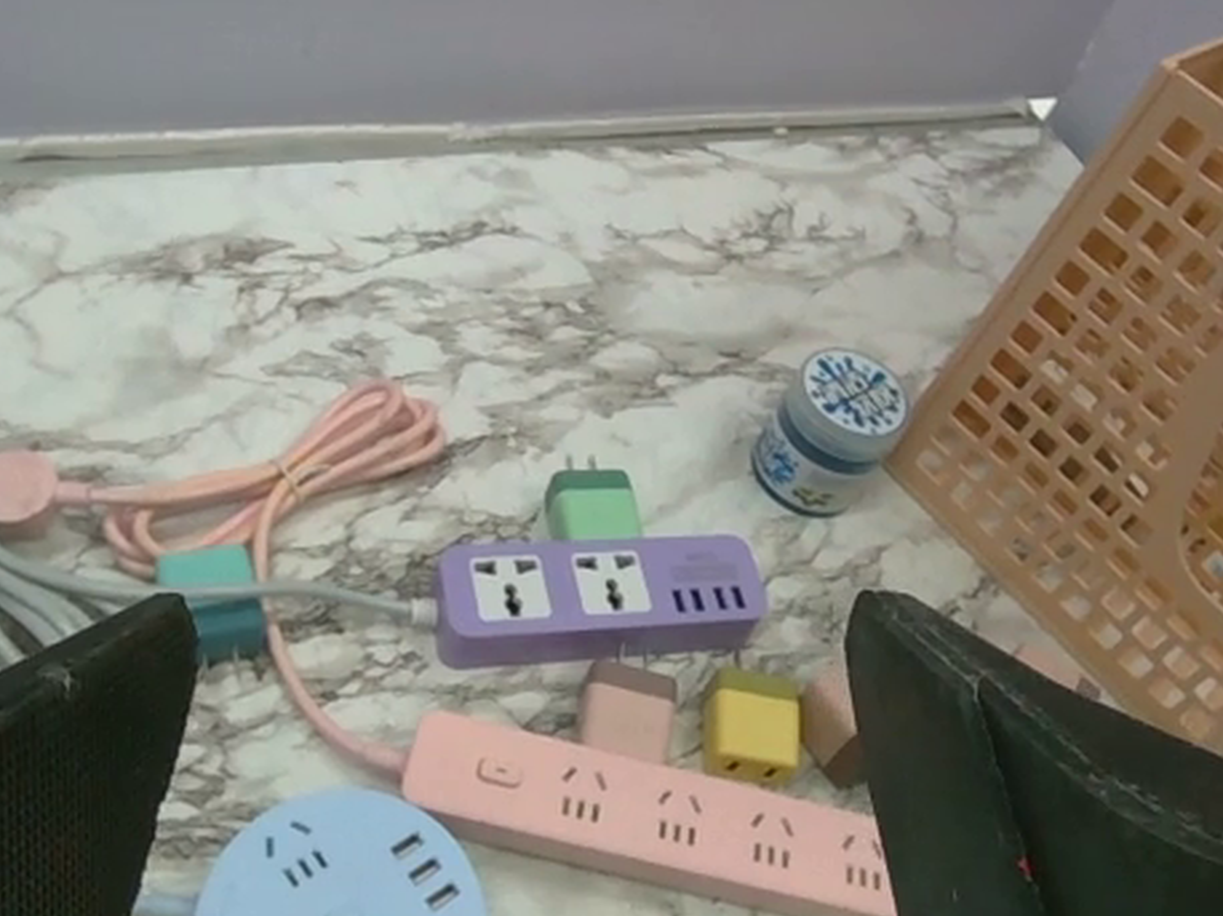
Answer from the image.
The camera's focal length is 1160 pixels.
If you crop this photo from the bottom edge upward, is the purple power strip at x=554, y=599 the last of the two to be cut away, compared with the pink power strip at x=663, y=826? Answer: Yes
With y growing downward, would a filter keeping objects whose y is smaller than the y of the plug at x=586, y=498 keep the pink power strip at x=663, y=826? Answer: No
